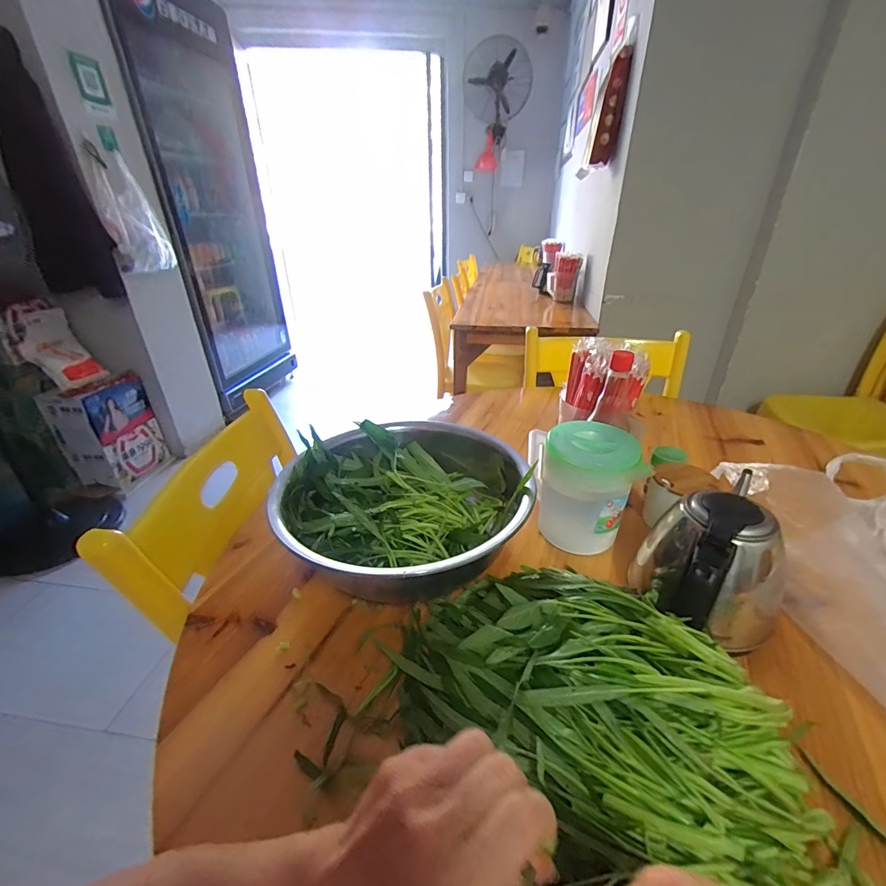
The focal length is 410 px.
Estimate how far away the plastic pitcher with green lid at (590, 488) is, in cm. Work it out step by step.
Edge pixels: (590, 421), (590, 555)
True size ≈ 18.6 cm
Size in the image = 555 - 421 = 134 px
Distance from the camera = focal length * true size / size in the image = 410 * 18.6 / 134 = 56.9 cm
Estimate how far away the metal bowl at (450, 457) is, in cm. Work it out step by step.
Edge pixels: (264, 509), (533, 509)
True size ≈ 36.0 cm
Size in the image = 533 - 264 = 269 px
Distance from the camera = focal length * true size / size in the image = 410 * 36.0 / 269 = 54.9 cm
